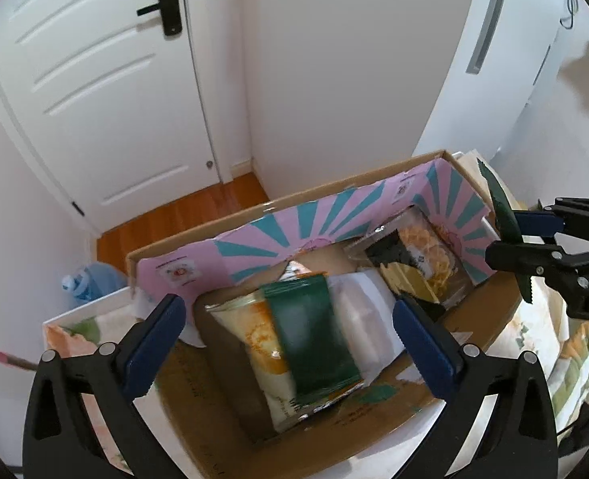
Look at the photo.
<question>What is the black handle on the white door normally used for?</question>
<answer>Opening and closing the door</answer>
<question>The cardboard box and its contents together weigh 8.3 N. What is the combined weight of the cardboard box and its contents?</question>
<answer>8.3 N</answer>
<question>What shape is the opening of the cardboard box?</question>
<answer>It is roughly rectangular.</answer>
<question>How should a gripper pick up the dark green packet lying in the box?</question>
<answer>Gently, without crushing or tearing it</answer>
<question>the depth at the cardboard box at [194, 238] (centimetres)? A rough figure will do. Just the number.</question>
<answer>16</answer>
